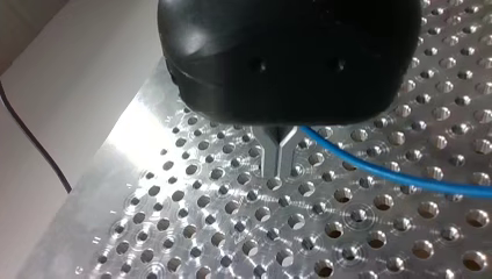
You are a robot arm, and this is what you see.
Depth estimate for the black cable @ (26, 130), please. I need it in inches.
12.2 in
